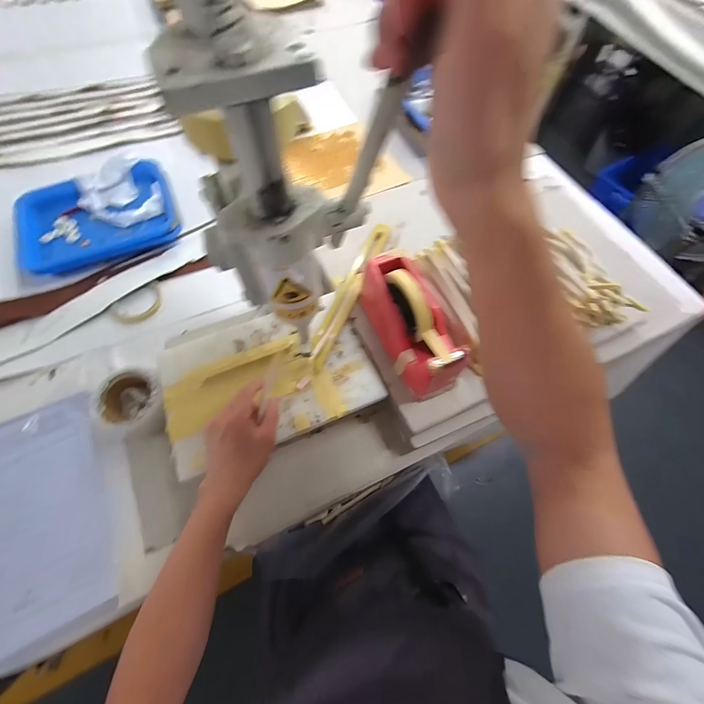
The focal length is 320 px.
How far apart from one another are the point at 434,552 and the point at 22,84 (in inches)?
57.83

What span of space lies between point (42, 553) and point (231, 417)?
0.333 metres

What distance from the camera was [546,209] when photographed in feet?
2.246

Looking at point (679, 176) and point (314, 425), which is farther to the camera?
point (679, 176)

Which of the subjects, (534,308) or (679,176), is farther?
(679,176)

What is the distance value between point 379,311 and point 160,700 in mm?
480

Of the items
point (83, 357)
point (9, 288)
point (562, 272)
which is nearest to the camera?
point (562, 272)

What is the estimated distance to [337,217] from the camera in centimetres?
33.0

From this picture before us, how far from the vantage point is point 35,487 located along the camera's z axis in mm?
459

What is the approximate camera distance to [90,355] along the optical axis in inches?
21.28

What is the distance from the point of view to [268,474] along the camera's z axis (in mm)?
479

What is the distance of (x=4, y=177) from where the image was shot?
726 mm

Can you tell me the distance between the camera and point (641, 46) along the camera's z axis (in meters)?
1.287

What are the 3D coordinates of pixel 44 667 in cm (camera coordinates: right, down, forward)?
(-78.6, 80.9, 83.0)

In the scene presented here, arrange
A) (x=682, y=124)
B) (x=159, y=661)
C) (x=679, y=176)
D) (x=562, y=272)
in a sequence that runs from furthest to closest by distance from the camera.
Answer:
(x=682, y=124)
(x=679, y=176)
(x=562, y=272)
(x=159, y=661)

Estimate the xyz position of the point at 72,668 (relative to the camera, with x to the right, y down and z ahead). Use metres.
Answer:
(-0.767, 0.869, 0.889)

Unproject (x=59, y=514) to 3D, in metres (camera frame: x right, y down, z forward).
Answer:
(-0.408, 0.228, 0.453)

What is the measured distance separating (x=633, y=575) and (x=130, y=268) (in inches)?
31.06

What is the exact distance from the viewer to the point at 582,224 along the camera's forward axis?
65.1cm

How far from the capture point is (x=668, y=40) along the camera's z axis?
123.8 cm

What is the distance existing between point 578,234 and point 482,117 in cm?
67.8
